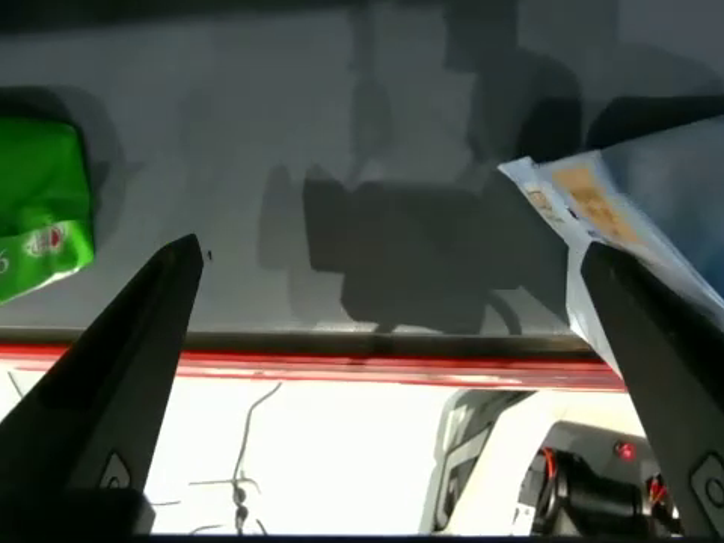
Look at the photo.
the surface at <708, 519> to the surface at <328, 504> dist ... 1243 millimeters
the surface at <620, 472> depth (from camera) ... 838 millimeters
the surface at <525, 331> depth (from camera) ... 195 millimeters
distance camera to the surface at <708, 519> ... 83 millimeters
